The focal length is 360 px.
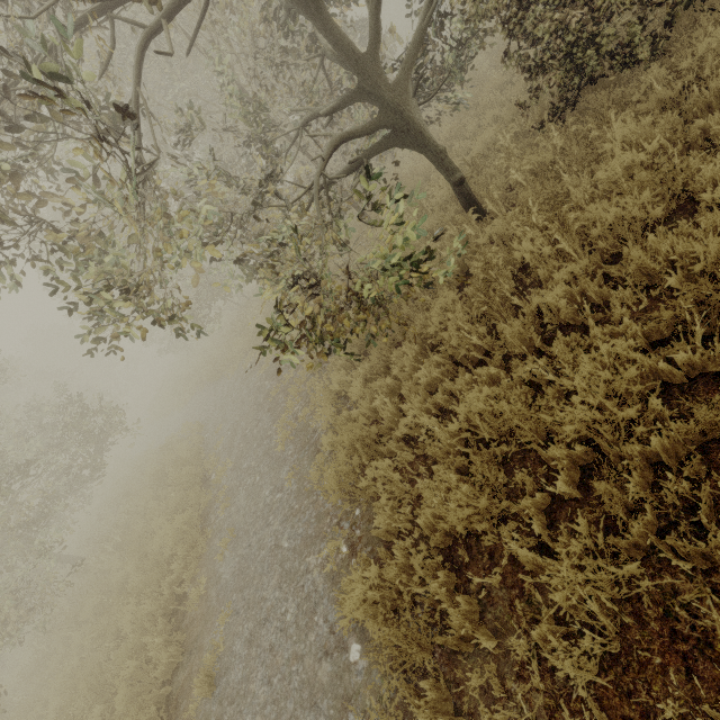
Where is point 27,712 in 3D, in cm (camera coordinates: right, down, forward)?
(-792, 840, 858)

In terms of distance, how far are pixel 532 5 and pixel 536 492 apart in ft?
20.4

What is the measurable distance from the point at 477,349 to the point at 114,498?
16.8 meters

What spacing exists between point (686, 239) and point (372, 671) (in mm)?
4671

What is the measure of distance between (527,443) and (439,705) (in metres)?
2.17

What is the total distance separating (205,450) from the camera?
37.4ft

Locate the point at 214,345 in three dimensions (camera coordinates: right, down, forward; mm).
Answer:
(-7980, -770, 19719)

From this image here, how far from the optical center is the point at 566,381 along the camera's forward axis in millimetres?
2928

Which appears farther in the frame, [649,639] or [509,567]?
[509,567]

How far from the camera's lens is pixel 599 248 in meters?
3.95

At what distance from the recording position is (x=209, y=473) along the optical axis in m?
9.73

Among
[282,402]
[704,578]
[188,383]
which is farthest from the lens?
[188,383]

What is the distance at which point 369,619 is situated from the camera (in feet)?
10.8

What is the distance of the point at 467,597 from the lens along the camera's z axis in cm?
291

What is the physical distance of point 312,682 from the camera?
3.73m

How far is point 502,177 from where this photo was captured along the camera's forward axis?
20.5 feet

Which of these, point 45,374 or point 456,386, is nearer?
point 456,386

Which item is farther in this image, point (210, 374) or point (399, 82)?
point (210, 374)

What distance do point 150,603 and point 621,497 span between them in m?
8.05

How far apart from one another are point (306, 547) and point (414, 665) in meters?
2.29

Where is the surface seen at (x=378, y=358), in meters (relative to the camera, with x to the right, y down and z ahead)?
(0.31, -0.03, 5.95)

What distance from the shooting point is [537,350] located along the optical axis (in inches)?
158

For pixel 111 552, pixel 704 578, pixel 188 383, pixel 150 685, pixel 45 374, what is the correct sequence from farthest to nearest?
pixel 45 374
pixel 188 383
pixel 111 552
pixel 150 685
pixel 704 578
